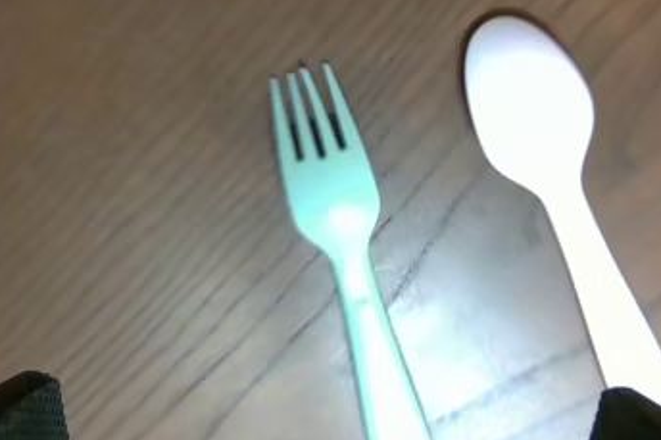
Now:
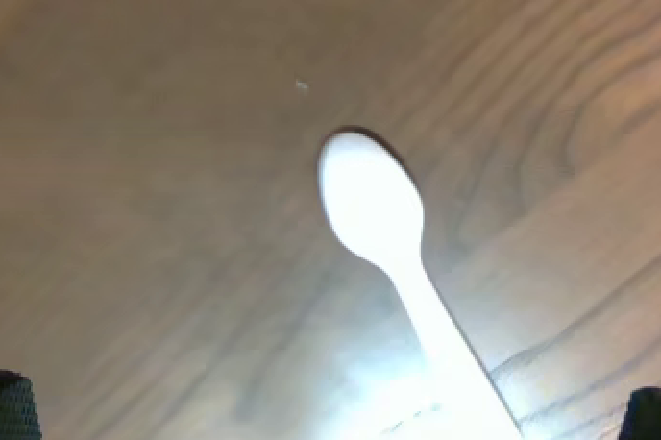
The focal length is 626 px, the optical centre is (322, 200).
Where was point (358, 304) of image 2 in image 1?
[494, 236]
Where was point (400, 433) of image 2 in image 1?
[533, 380]
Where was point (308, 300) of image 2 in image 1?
[435, 234]
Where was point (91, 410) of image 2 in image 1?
[163, 375]
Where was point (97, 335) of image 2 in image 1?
[167, 288]
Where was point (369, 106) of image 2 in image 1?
out of view
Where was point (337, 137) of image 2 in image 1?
[488, 22]
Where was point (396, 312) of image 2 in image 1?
[540, 243]
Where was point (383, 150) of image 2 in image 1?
[547, 39]
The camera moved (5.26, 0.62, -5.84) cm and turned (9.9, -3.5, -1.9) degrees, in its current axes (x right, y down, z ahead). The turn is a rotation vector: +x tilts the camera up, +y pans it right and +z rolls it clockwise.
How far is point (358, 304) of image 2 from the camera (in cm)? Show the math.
In image 1: (494, 236)
Lens distortion: small
With the camera's turn undone = (494, 236) rotated by (-9.9, 3.5, 1.9) degrees = (538, 355)
Disparity in x = 538 - 358 = 180 px
Pixels from centre = 538 - 322 = 216 px
Depth = (focal length * move right - pixels from centre * move ahead) / disparity = (626 * 5.26 - 216 * (-5.84)) / 180 = (3292.76 - (-1261.44)) / 180 = 4554.2 / 180 = 25.3 cm
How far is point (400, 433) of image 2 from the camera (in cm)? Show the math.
In image 1: (533, 380)
Lens distortion: small
With the camera's turn undone = (533, 380) rotated by (-9.9, 3.5, 1.9) degrees = (585, 519)
Disparity in x = 585 - 400 = 185 px
Pixels from centre = 585 - 322 = 263 px
Depth = (focal length * move right - pixels from centre * move ahead) / disparity = (626 * 5.26 - 263 * (-5.84)) / 185 = (3292.76 - (-1535.92)) / 185 = 4828.68 / 185 = 26.1 cm
